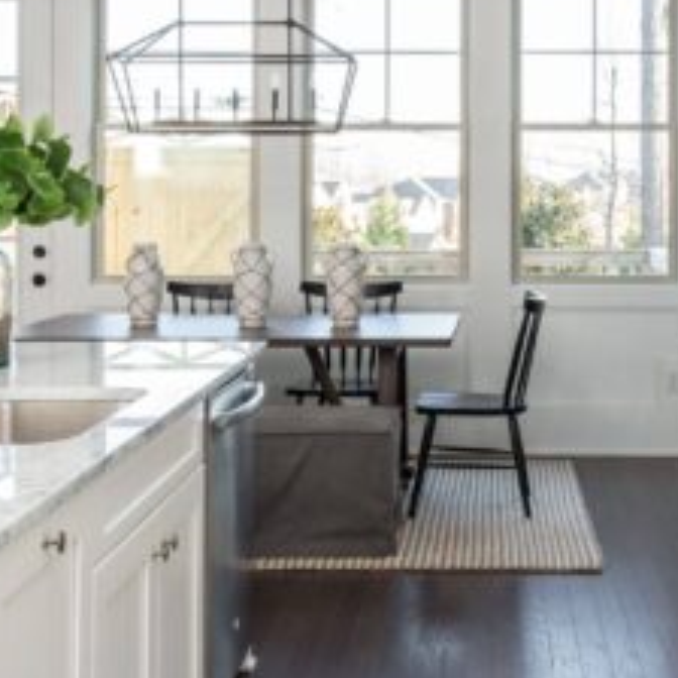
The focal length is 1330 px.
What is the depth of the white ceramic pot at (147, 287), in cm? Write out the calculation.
Edge pixels: (144, 242), (144, 333)
True size: about 35.0 cm
Apparent size = 333 - 242 = 91 px
Distance = focal length * true size / apparent size = 1330 * 35.0 / 91 = 511.5 cm
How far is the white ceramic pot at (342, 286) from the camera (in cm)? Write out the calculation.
Edge pixels: (344, 241), (344, 331)
True size: about 34.0 cm
Apparent size = 331 - 241 = 90 px
Distance = focal length * true size / apparent size = 1330 * 34.0 / 90 = 502.4 cm
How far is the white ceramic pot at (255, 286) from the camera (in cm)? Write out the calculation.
Edge pixels: (252, 241), (252, 331)
True size: about 34.3 cm
Apparent size = 331 - 241 = 90 px
Distance = focal length * true size / apparent size = 1330 * 34.3 / 90 = 506.9 cm
